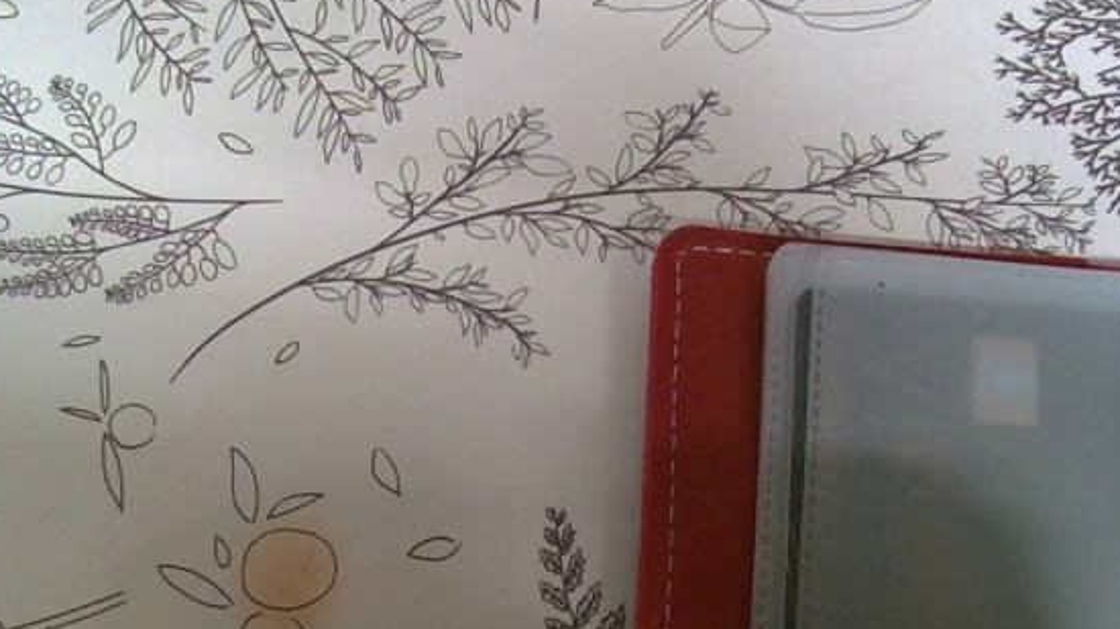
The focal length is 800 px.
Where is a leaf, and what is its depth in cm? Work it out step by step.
Position in the image: (850, 7)
Opposite edges: (795, 7), (923, 7)
Apparent size = 923 − 795 = 128 px
True size ≈ 1.9 cm
Distance from the camera = focal length × true size / apparent size = 800 × 1.9 / 128 = 11.9 cm
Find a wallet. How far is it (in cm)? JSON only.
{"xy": [915, 450], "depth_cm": 9.7}
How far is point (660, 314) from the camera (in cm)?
10.6
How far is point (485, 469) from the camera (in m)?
0.107
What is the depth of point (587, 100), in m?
0.117
